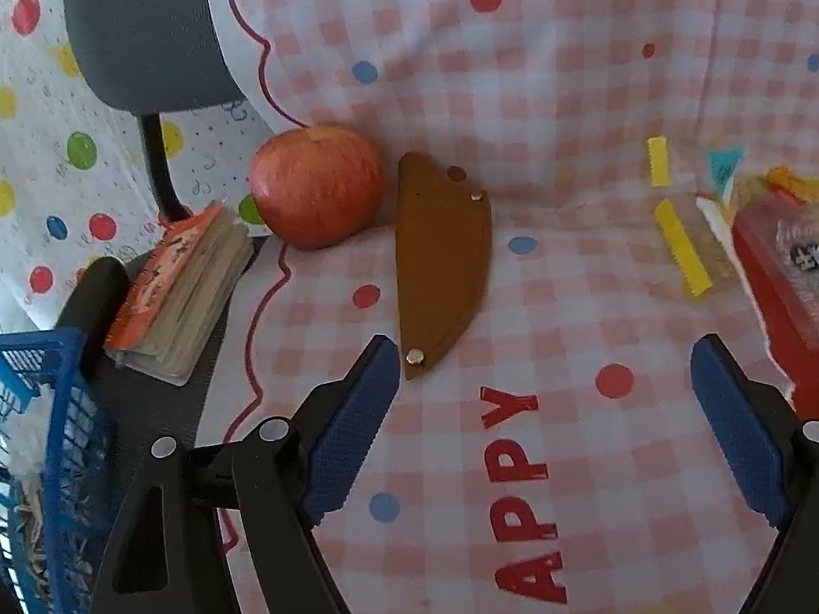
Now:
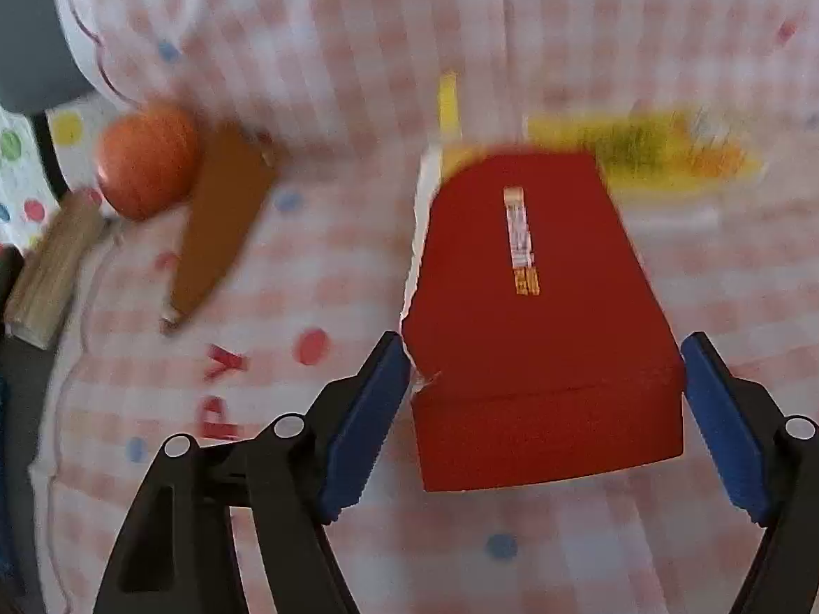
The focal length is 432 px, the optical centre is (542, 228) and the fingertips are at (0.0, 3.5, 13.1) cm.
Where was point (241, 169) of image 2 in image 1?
[456, 206]
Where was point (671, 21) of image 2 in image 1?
[816, 99]
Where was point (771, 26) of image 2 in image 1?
out of view
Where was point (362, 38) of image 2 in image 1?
[593, 95]
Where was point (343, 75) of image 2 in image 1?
[568, 126]
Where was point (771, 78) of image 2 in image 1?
out of view
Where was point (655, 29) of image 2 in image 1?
[804, 106]
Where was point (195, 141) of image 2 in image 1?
[380, 171]
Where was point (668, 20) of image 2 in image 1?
[814, 99]
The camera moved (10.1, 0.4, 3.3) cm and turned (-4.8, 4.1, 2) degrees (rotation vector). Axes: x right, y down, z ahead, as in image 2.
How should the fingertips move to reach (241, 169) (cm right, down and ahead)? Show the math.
In image 1: (456, 206)
Lens distortion: too large to triangulate
Depth ≈ 19.6 cm
Right of the camera ≈ -16.8 cm
Down from the camera ≈ -3.3 cm
From the fingertips = (right, down, depth) - fingertips = (-16.8, -3.3, 19.6) - (0.0, 3.5, 13.1) = (-16.8, -6.8, 6.5) cm
Between the fingers? no
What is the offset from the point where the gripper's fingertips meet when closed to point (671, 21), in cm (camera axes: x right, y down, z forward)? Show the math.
In image 1: (816, 99)
Lens distortion: too large to triangulate
Depth ≈ 23.4 cm
Right of the camera ≈ 7.9 cm
Down from the camera ≈ -12.7 cm
From the fingertips = (right, down, depth) - fingertips = (7.9, -12.7, 23.4) - (0.0, 3.5, 13.1) = (7.9, -16.2, 10.3) cm
Between the fingers? no
